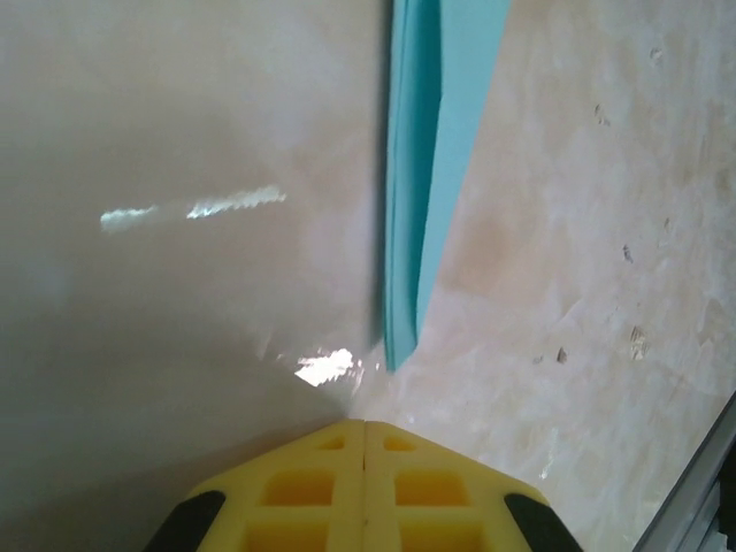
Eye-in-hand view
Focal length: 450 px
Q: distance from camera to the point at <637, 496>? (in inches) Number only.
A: 8.3
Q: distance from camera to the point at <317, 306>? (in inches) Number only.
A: 3.5
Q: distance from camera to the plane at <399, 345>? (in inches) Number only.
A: 3.9
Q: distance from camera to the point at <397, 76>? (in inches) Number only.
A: 3.6
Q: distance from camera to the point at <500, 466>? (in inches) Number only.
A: 5.3
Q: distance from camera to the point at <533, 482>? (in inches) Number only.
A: 5.8
